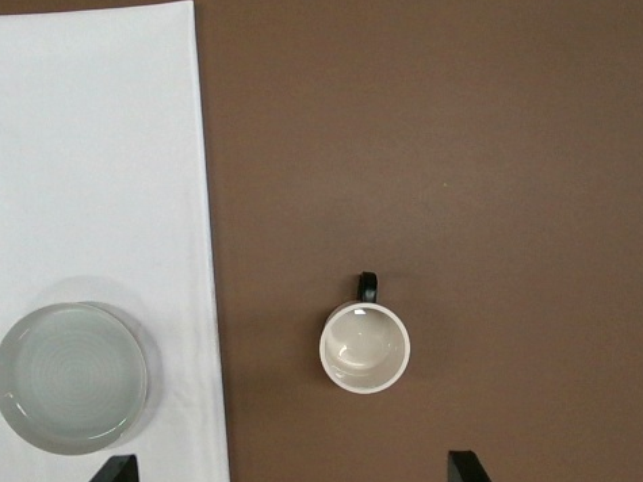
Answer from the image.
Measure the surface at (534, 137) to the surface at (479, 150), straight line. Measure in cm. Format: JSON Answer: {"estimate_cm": 6.7}
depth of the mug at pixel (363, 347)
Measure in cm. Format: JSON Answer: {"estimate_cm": 62.7}
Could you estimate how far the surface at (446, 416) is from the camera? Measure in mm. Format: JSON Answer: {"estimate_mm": 626}
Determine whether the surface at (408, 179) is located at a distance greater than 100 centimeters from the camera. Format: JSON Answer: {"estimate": false}
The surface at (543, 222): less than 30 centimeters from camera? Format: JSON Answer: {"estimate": false}
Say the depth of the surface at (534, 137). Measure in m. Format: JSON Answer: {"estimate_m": 0.630}
